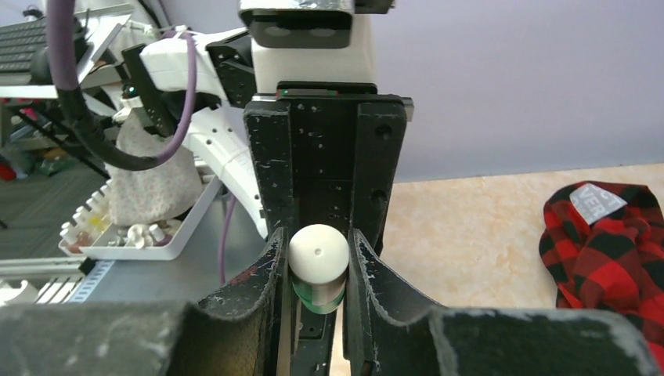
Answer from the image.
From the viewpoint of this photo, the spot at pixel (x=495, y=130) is 676 millimeters away.
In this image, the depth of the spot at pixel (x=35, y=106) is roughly 1861 millimeters.
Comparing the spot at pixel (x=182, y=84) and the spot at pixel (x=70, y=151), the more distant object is the spot at pixel (x=70, y=151).
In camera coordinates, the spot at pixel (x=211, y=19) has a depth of 605 millimeters.
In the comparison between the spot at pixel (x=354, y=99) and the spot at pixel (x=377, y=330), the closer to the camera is the spot at pixel (x=377, y=330).
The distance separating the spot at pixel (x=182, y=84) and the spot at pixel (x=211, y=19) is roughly 280 millimeters.
